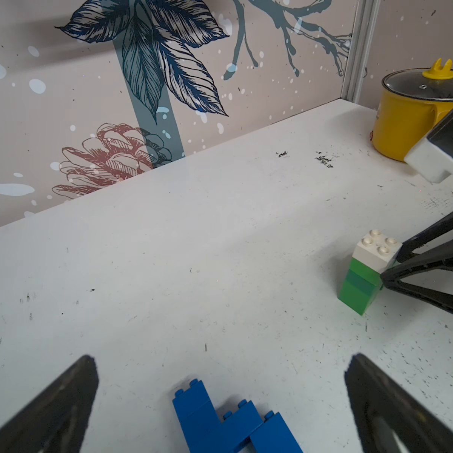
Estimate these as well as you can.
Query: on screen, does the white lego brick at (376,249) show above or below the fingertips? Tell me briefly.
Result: The white lego brick at (376,249) appears above the fingertips in the picture.
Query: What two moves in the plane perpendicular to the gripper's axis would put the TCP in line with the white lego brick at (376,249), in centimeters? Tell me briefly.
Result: Shift 15.8 cm to the right and 5.2 cm down.
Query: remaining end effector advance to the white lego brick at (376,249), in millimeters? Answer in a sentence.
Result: Depth-wise, along the approach, the white lego brick at (376,249) lies in front of the fingers by 155 mm.
